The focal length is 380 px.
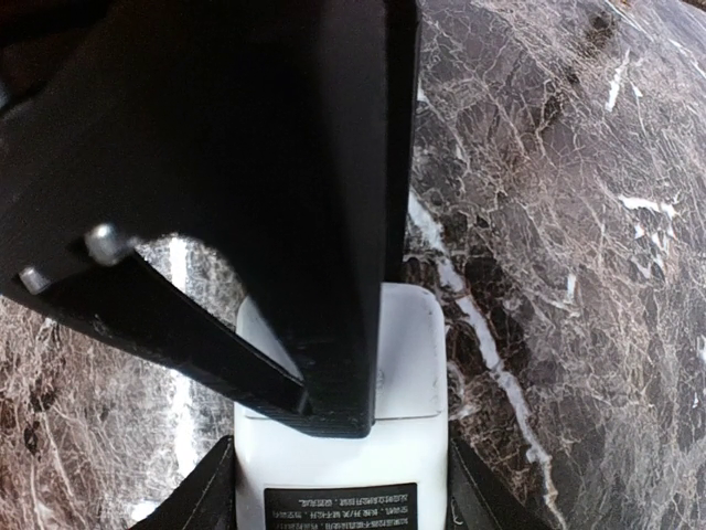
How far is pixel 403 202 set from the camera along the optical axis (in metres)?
0.091

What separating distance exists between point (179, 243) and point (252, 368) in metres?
0.071

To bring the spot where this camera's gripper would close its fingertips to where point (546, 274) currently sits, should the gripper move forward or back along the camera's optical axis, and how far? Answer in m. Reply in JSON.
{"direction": "forward", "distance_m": 0.023}

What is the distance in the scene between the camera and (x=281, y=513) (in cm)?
7.6

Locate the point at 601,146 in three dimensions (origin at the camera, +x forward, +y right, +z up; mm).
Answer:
(137, 117, 54)

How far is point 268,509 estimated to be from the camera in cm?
7.7

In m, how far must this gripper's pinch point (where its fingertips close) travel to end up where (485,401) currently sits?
0.045

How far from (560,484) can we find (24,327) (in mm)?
196

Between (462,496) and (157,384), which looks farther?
(157,384)

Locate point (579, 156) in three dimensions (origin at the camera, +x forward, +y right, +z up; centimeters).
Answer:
(13.5, 10.1, 4.6)

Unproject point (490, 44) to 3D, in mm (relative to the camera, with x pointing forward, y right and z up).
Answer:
(156, 73, 109)

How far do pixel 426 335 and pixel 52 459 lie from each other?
13.1cm

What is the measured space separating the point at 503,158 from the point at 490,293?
0.055 meters

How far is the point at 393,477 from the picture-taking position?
0.080m

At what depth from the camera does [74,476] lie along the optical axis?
0.091 meters

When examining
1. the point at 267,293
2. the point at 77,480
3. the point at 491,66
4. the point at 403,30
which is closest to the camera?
the point at 267,293

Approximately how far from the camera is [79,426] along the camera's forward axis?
97mm

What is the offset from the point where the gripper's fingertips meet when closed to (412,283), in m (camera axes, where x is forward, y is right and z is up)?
(0.022, 0.021, 0.047)

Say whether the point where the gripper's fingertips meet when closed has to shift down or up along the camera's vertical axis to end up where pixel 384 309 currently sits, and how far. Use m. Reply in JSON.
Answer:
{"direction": "up", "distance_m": 0.041}

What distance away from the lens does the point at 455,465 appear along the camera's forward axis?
0.083m

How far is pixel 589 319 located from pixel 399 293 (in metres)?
0.074

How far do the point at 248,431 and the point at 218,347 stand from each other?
34mm

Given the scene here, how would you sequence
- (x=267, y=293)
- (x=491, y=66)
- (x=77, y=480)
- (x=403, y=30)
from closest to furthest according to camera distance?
(x=267, y=293) < (x=403, y=30) < (x=77, y=480) < (x=491, y=66)

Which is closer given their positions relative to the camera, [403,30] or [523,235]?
[403,30]

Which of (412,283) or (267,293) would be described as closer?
(267,293)

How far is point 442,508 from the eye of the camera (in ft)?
0.256

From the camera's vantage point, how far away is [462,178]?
0.421 ft
